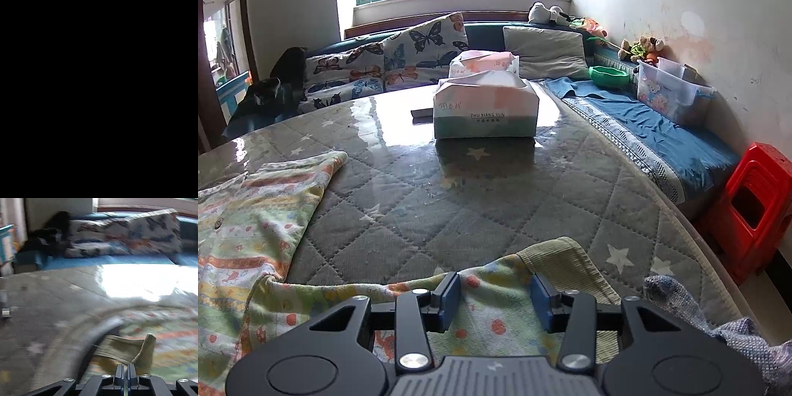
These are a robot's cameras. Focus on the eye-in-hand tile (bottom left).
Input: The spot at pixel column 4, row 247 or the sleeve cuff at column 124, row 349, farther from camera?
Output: The spot at pixel column 4, row 247
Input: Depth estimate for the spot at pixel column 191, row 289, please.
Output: 33.7 cm
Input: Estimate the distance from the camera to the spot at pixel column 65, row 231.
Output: 166.5 cm
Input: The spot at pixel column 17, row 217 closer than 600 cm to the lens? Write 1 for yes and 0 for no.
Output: 1
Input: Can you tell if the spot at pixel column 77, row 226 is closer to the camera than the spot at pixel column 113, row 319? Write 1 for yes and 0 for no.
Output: 0
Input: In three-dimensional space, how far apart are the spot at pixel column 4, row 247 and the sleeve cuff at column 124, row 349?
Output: 340.3 cm
